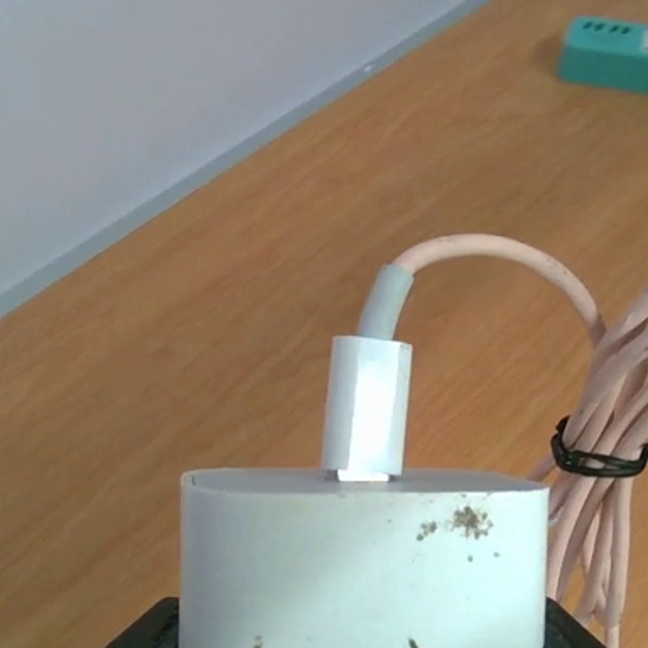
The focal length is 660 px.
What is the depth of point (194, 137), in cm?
52.2
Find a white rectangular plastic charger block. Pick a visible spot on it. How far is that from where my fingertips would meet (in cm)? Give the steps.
Where the fingertips would meet: pixel (356, 634), depth ≈ 9.5 cm
White rectangular plastic charger block: pixel (363, 616), depth ≈ 6.4 cm
Ahead = object depth - fingertip depth = 6.4 - 9.5 = -3.1 cm
Right of the fingertips ≈ 0.0 cm
Down from the fingertips ≈ -1.3 cm
Distance = √(ahead² + right² + down²) = √((-3.1)² + 0.0² + (-1.3)²) = 3.4 cm
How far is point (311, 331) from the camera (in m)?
0.43
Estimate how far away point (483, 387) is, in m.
0.40
